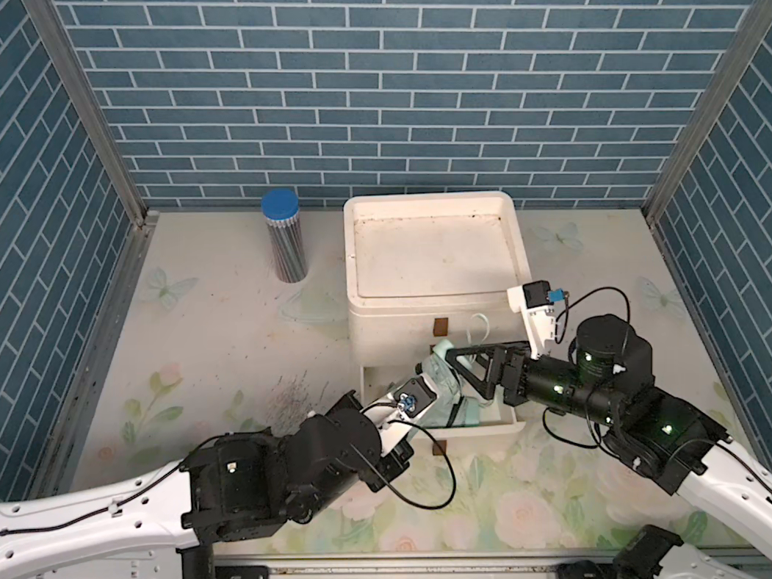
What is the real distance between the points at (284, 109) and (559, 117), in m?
0.550
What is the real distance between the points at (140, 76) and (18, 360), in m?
0.539
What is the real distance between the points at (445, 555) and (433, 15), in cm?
86.3
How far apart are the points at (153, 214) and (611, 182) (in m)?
1.050
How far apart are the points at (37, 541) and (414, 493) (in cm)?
55.3
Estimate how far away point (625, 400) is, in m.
0.542
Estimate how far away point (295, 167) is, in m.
1.189
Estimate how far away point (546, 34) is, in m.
0.949
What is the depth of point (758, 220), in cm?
94.1
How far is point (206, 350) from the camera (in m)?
1.008
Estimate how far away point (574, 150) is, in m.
1.149
